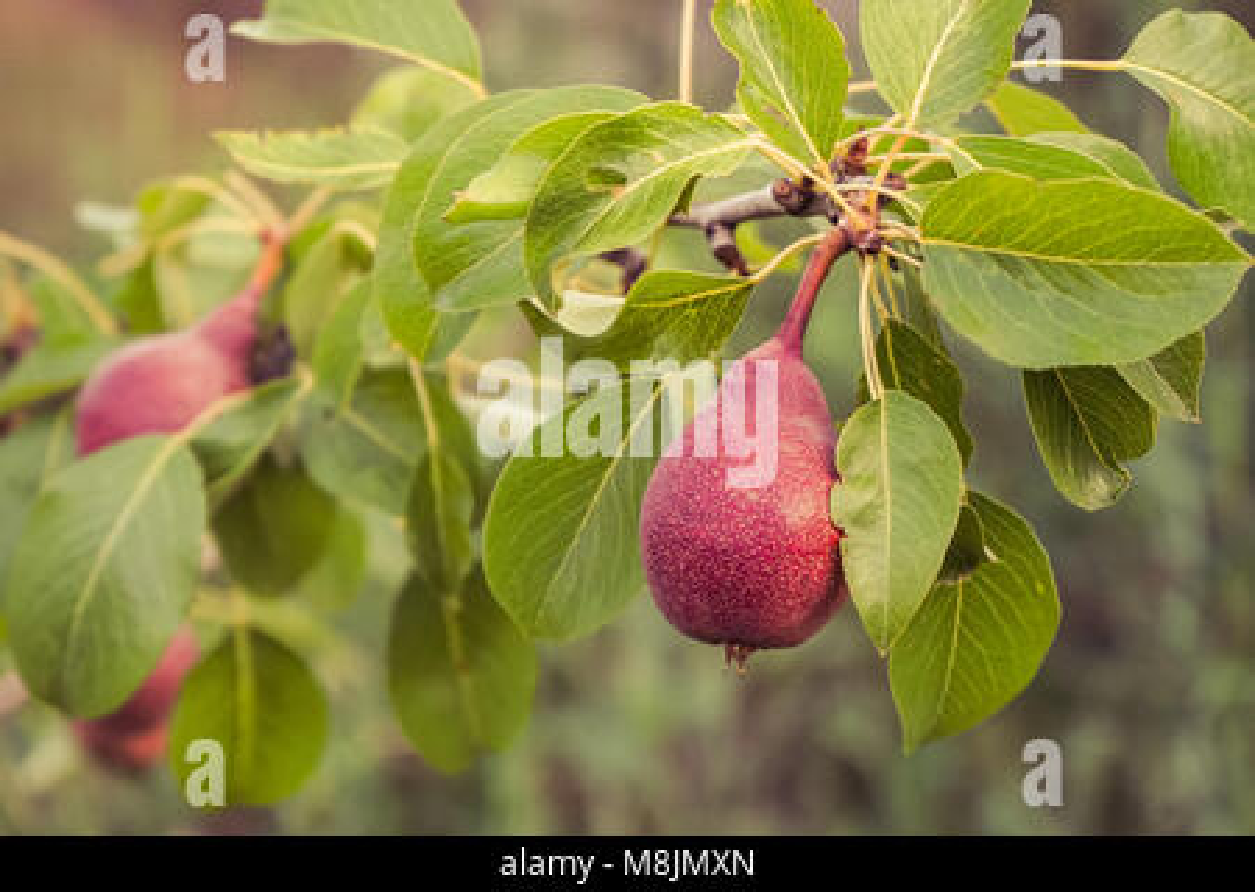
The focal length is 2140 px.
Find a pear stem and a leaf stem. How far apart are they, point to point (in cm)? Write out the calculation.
Pear stem: at (812, 288), depth ≈ 47.1 cm
Leaf stem: at (868, 333), depth ≈ 45.9 cm
Difference across the image ≈ 1.5 cm
Depth difference = 47.1 − 45.9 = 1.2 cm
Total distance = √(difference across the image² + depth difference²) = √(1.5² + 1.2²) = 1.9 cm
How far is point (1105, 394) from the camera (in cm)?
46.0
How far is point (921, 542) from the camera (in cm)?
42.6
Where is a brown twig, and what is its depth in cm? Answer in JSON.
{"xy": [746, 213], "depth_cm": 50.1}
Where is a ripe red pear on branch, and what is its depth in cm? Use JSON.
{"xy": [759, 525], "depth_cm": 44.1}
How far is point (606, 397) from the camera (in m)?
0.475
